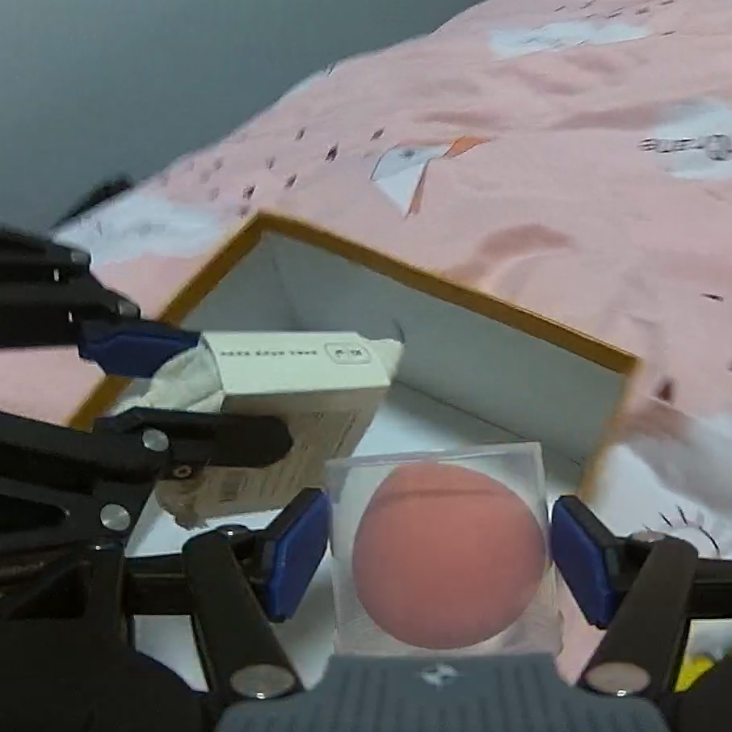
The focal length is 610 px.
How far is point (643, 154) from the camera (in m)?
0.504
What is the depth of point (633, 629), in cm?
6.6
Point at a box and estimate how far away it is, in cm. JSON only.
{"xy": [485, 374], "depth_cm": 31.8}
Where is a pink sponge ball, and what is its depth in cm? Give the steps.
Pixel: (449, 549)
Edge pixels: (362, 517), (530, 601)
Apparent span = sqrt((530 - 362)^2 + (601 - 517)^2) = 188 px
Actual span: about 4.1 cm
Depth = focal length * actual span / apparent span = 610 * 4.1 / 188 = 13.3 cm
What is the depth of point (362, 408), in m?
0.197
